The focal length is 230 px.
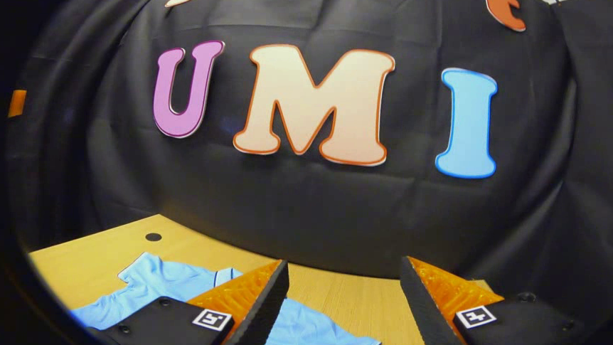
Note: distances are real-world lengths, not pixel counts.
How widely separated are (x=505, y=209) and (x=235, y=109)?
738mm

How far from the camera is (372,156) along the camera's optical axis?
467 mm

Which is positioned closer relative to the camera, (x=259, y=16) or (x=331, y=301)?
(x=331, y=301)

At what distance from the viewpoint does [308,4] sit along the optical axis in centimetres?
47.2

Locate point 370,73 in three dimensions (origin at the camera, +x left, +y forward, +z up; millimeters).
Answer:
(-138, 453, 253)

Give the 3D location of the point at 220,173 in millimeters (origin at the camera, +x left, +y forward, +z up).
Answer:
(231, 575, -7)

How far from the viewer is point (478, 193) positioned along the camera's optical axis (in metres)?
0.411

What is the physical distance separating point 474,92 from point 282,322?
0.699 meters

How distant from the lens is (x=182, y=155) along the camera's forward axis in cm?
60.1

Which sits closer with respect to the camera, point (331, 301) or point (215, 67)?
point (331, 301)

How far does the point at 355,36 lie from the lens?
458mm

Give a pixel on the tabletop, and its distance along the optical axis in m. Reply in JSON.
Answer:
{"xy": [360, 304], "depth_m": 0.402}

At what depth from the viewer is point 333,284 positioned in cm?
47.8

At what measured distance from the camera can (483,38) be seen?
0.376 meters

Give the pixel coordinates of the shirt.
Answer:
(310, 343)

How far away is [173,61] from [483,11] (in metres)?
0.983

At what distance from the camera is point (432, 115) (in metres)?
0.431

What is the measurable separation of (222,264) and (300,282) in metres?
0.209
